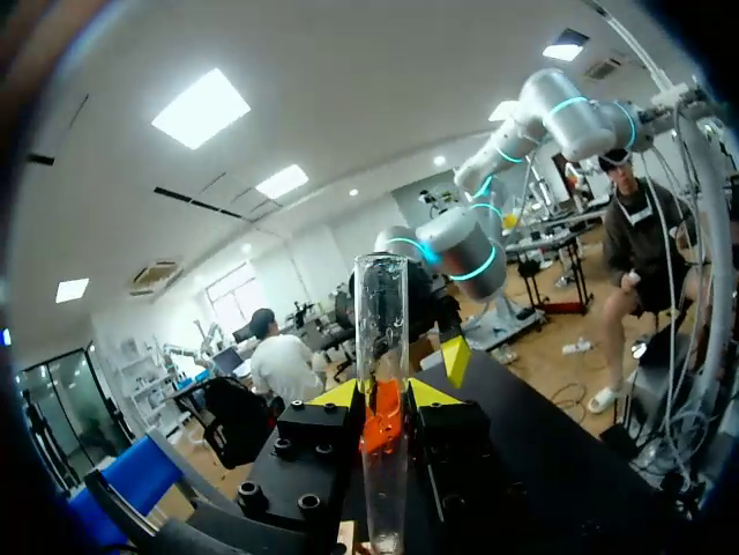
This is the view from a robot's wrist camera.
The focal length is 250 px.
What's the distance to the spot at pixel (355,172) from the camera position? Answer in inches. 139.6
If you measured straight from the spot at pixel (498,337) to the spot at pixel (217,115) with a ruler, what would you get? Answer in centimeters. 293.5
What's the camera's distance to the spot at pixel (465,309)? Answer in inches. 137.0
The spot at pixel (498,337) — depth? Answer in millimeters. 2013
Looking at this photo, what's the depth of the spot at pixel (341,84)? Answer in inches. 60.3
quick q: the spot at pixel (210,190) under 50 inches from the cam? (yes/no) no
